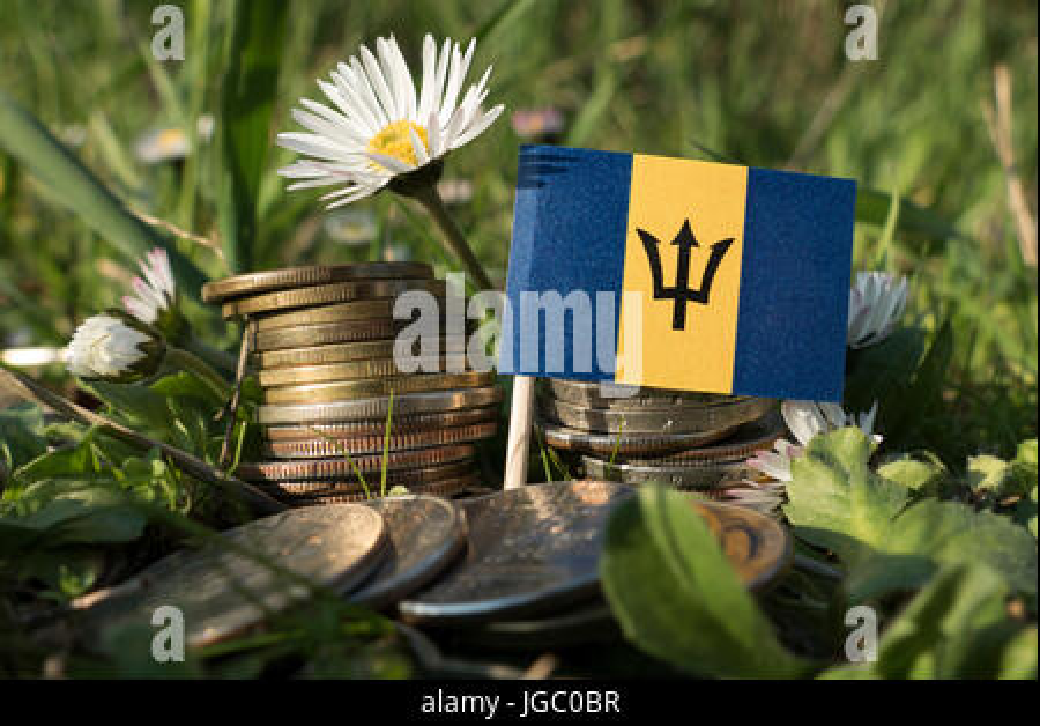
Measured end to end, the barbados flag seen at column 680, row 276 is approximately 3cm.
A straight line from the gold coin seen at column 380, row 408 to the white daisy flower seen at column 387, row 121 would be 3cm long.
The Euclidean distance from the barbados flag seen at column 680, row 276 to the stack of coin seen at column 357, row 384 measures 3cm.
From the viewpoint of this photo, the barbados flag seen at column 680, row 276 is 14cm away.
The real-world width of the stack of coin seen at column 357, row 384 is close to 3cm.
